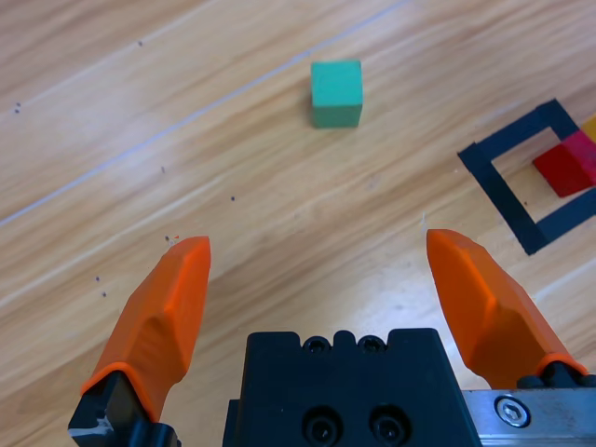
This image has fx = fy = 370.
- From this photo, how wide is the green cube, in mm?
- The estimated width of the green cube is 41 millimeters.
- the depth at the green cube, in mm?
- Looking through the camera, the green cube is about 291 millimeters away.
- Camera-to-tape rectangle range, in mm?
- The tape rectangle has a depth from the camera of 309 millimeters.
